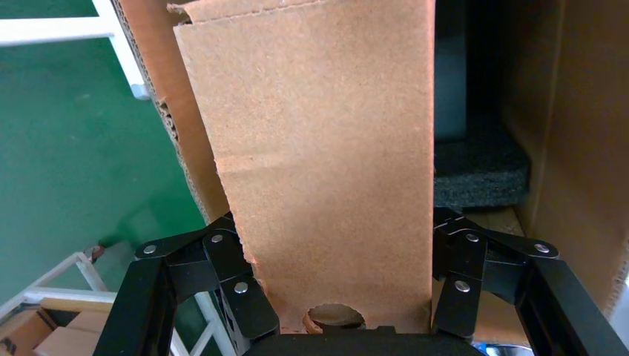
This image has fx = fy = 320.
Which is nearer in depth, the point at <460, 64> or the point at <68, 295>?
It's the point at <460, 64>.
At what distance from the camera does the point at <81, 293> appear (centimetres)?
It's about 118.2 cm away.
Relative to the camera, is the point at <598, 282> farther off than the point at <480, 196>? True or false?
False
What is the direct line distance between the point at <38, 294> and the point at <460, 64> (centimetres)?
Estimated: 157.5 cm.
